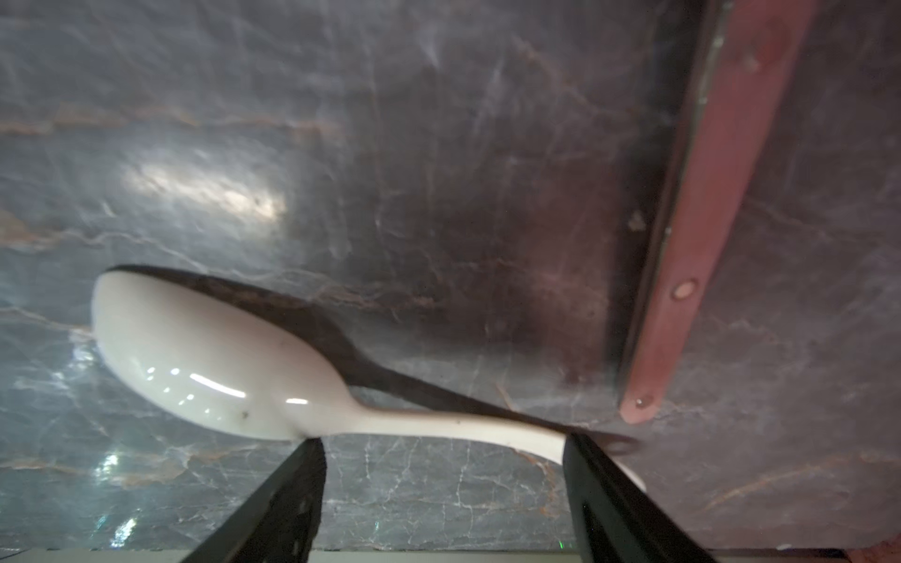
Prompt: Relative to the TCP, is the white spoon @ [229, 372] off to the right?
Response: no

